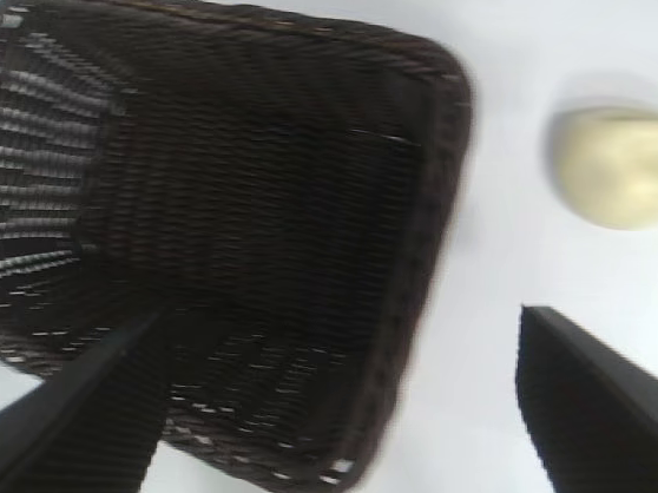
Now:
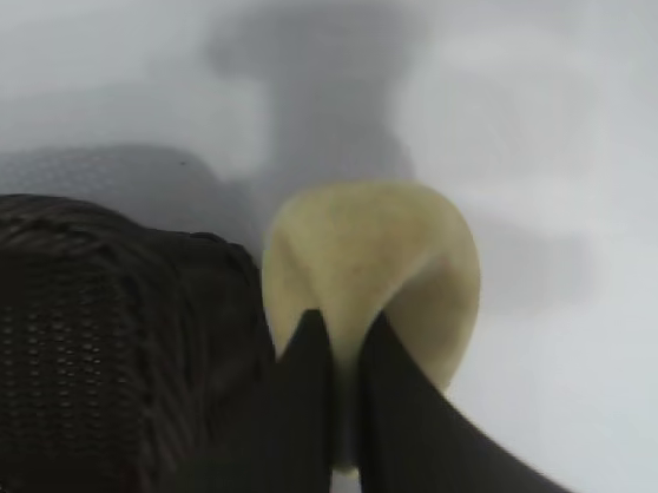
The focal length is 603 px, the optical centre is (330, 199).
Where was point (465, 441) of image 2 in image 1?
on the gripper
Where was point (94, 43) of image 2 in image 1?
out of view
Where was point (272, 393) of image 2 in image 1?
on the gripper
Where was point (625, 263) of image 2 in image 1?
out of view
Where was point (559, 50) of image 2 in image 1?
out of view
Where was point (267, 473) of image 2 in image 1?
on the gripper
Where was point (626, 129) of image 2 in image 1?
out of view
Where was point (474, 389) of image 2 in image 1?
[590, 288]
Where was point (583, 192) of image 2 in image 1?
out of view
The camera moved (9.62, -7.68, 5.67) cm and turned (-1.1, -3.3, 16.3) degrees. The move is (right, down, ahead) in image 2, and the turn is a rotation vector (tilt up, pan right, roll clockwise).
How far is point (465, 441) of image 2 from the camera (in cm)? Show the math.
Match in image 1: it moves with the camera, so can't triangulate
Estimated depth ≈ 7.4 cm
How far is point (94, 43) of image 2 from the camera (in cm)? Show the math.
Match in image 1: out of view, so can't triangulate
Estimated depth ≈ 31.8 cm
